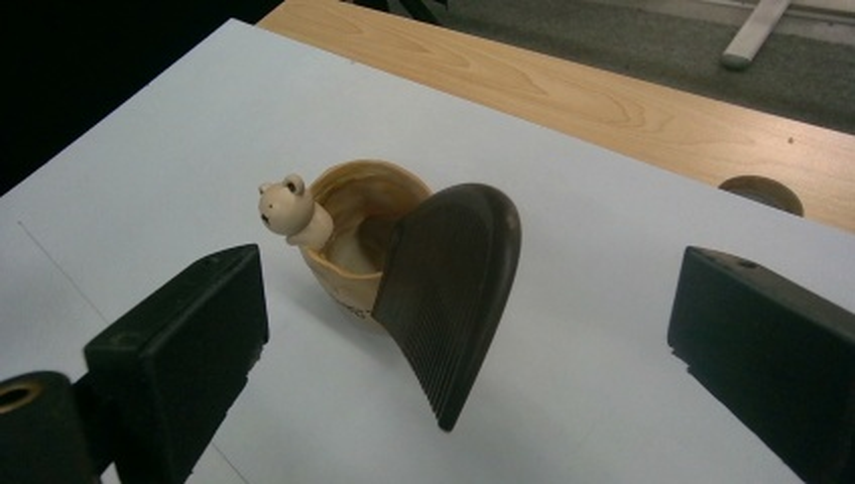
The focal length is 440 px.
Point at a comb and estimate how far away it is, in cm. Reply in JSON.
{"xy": [450, 269], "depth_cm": 10.7}
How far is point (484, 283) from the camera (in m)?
0.09
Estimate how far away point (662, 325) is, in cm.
24.0
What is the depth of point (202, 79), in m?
0.45
